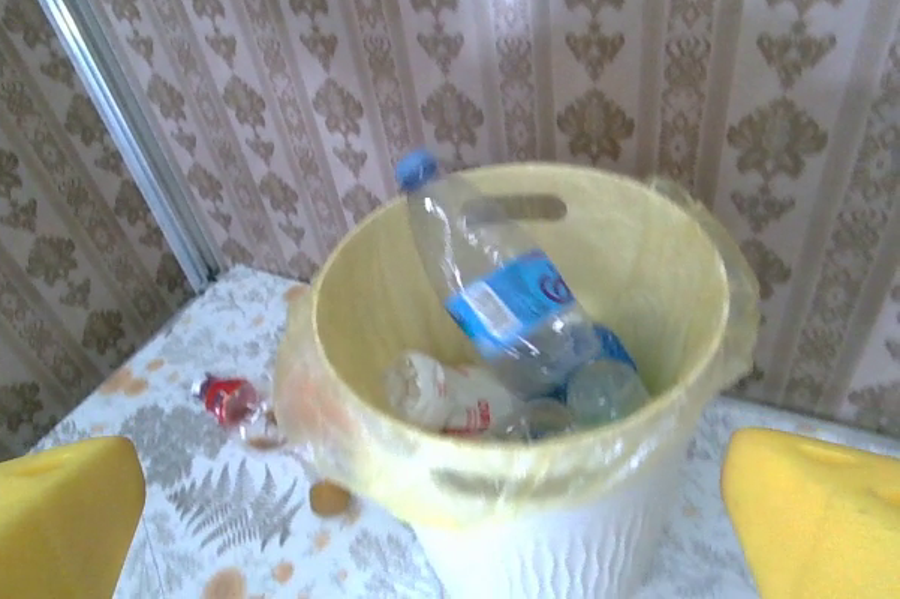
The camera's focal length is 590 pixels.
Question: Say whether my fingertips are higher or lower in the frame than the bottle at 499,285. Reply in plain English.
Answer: In the frame, the fingertips appear lower than the bottle at 499,285.

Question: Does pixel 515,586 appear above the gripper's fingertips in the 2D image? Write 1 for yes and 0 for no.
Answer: 0.

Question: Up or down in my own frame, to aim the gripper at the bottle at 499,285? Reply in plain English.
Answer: For pointing at the bottle at 499,285, the required vertical shift in the tool frame is down.

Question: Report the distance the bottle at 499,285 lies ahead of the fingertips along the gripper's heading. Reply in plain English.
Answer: The bottle at 499,285 lies ahead of the gripper tips, along the gripper axis, by 10.7 in.

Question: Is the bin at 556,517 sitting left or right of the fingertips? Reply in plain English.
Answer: For alignment with the bin at 556,517, the direction of travel is right.

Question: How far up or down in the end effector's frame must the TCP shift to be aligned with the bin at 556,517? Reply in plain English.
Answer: The up/down offset of the bin at 556,517 from the tool axis, in the end effector's frame, is 8.1 in down.

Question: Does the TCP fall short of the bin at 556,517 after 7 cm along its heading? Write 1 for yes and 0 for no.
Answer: 1

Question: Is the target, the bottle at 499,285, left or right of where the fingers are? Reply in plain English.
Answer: For alignment with the bottle at 499,285, the direction of travel is right.

